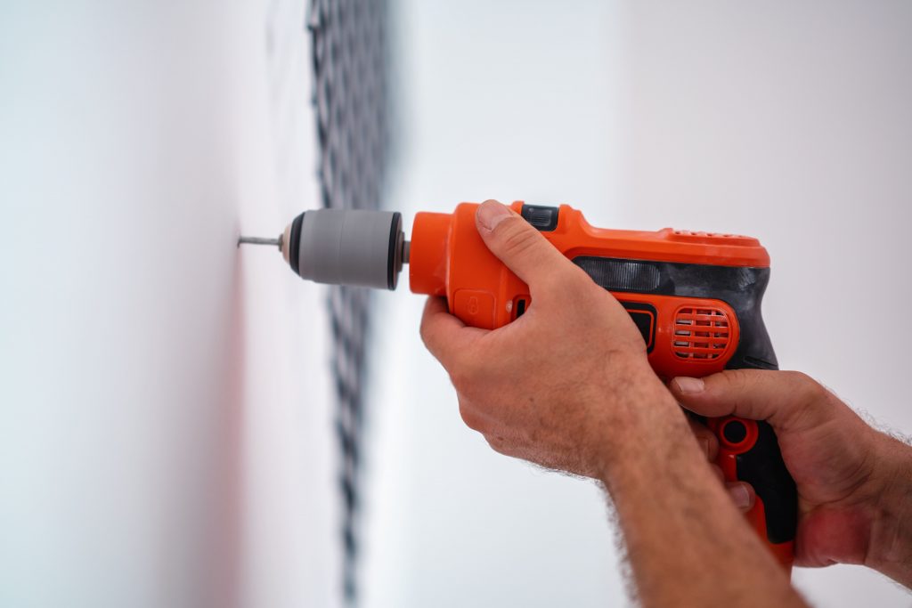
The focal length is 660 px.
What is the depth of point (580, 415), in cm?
30.3
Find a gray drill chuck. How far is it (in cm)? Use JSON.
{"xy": [346, 247], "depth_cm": 36.5}
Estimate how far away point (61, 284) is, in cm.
25.2
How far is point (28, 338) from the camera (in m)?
0.239
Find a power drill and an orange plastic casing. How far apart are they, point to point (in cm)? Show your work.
Power drill: at (631, 265), depth ~ 35.8 cm
Orange plastic casing: at (507, 297), depth ~ 35.3 cm
Gap in the image plane ~ 7.0 cm
Depth gap = 35.8 - 35.3 = 0.5 cm
Total distance = sqrt(gap in the image plane**2 + depth gap**2) = sqrt(7.0**2 + 0.5**2) = 7.0 cm
